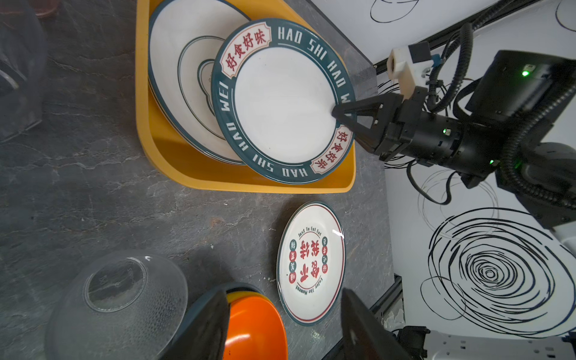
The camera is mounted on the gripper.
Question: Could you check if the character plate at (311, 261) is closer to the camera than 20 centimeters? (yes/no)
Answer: no

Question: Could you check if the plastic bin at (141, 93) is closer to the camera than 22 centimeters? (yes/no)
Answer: yes

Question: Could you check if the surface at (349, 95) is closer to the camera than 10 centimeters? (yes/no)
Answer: no

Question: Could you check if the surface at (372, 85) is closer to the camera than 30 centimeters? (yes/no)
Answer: no

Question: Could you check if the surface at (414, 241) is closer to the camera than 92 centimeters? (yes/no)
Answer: yes

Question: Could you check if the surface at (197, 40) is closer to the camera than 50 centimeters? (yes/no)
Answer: yes

